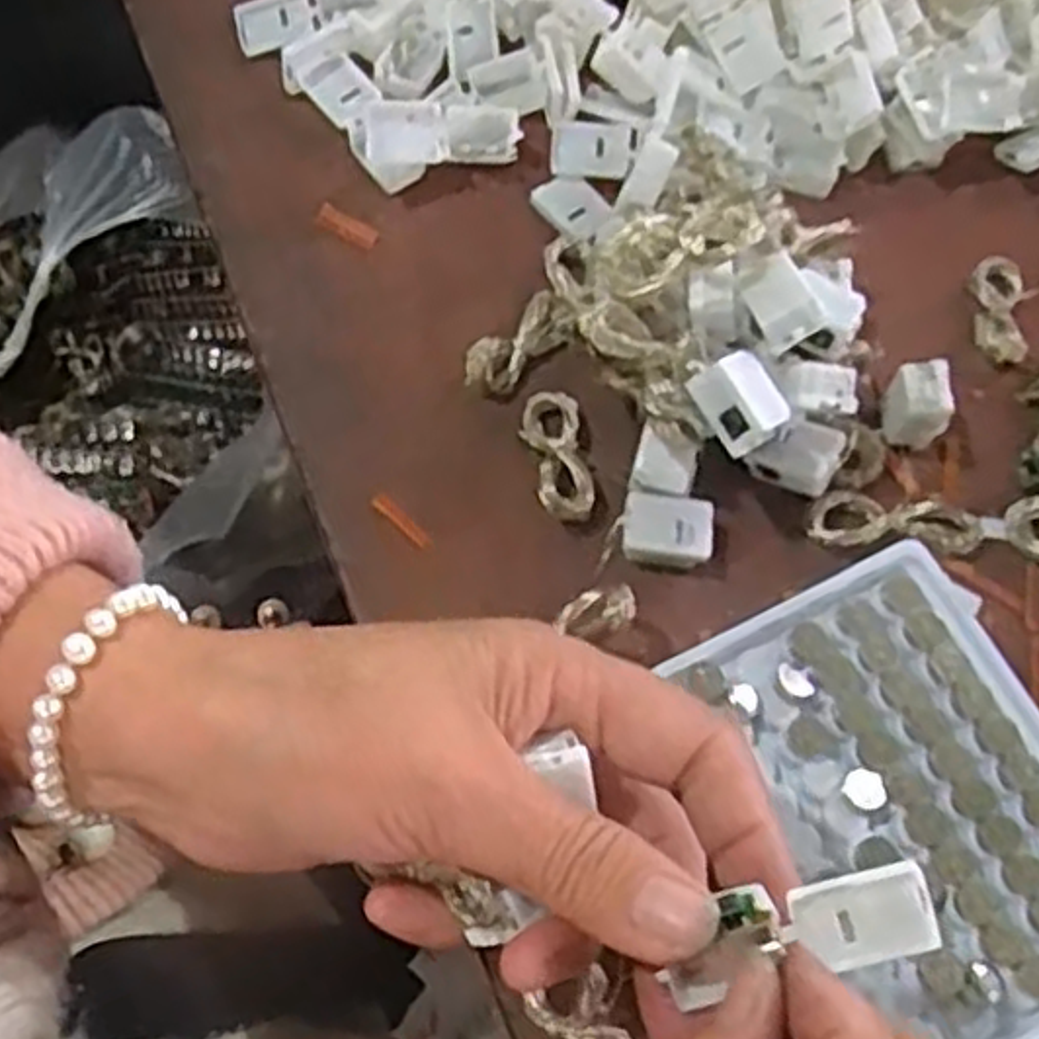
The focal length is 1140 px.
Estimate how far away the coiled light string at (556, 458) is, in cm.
36.7
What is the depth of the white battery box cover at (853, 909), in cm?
23.4
